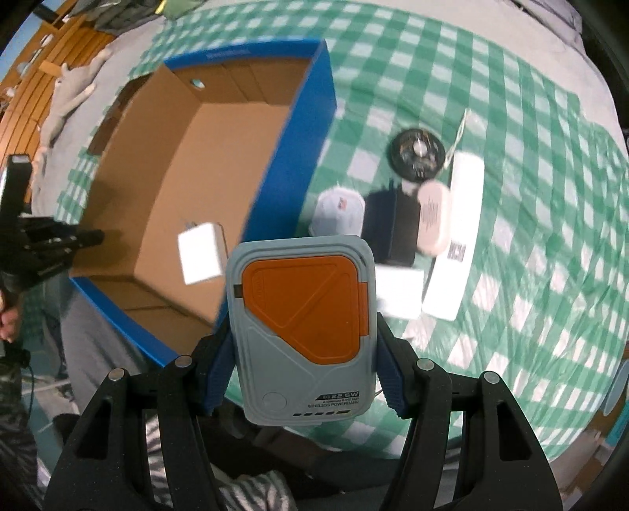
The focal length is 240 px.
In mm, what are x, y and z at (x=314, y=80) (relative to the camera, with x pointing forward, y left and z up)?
(166, -9, 146)

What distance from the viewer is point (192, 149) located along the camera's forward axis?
0.30 m

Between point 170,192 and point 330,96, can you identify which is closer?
point 330,96

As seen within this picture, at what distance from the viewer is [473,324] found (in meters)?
0.20

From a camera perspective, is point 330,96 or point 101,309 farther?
point 330,96

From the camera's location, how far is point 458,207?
0.21 meters

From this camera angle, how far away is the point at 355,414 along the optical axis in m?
0.09

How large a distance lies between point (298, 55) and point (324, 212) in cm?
16.6

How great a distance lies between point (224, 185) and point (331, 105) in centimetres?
15.8

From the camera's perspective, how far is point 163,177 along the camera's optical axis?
30.1cm

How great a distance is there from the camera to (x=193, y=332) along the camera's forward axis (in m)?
0.23

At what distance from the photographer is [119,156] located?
22.1 centimetres

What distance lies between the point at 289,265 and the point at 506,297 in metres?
0.25

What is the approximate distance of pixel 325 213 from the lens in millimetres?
235

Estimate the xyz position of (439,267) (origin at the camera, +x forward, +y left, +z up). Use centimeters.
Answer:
(21.3, -13.2, -1.3)

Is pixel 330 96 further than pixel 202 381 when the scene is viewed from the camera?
Yes

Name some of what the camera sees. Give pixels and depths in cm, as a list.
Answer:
- pinkish case (434,218): 20.0 cm
- dark blue pouch (391,222): 19.8 cm
- round black disc (419,153): 21.0 cm
- long white box (458,240): 20.8 cm
- octagonal white case (338,210): 23.3 cm
- white block (401,293): 20.5 cm

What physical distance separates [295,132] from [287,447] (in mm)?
549
